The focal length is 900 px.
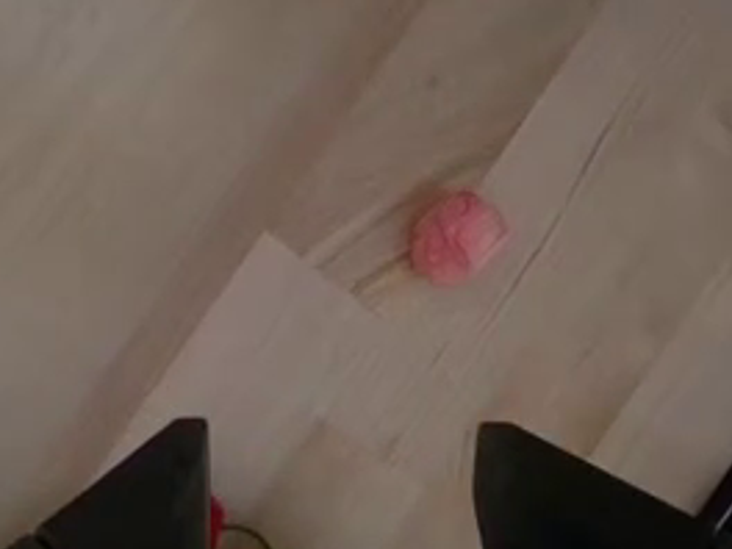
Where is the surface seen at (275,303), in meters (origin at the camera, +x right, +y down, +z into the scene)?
(-0.026, 0.008, 0.250)

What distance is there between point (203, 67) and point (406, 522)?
0.151 meters

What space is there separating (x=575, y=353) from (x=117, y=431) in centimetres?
14.8

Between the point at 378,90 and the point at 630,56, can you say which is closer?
the point at 378,90

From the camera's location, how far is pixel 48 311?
224 millimetres

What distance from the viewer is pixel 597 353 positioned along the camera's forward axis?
0.989ft

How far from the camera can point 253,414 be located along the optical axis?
25.3 centimetres

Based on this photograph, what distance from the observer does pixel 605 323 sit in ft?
0.988

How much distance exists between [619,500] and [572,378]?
220mm

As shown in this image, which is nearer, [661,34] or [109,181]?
[109,181]

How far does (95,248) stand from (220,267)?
0.034 meters

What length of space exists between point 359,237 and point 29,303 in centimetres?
9.3

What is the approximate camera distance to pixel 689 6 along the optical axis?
0.959 feet

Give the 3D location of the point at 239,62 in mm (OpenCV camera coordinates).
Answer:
(-34, -55, 235)

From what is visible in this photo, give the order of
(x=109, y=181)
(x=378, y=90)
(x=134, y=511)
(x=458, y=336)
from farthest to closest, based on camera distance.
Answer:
(x=458, y=336), (x=378, y=90), (x=109, y=181), (x=134, y=511)

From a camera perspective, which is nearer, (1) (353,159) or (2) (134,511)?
(2) (134,511)

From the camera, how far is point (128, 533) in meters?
0.072

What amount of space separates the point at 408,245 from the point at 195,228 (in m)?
0.064

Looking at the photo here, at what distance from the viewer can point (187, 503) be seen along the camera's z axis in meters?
0.083

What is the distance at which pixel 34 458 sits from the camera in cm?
22.9

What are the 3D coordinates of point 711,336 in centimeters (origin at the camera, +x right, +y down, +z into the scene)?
(11.7, 2.2, 32.1)

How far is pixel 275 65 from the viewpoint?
23.9cm

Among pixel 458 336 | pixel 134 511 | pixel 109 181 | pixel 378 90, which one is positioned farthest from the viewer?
pixel 458 336
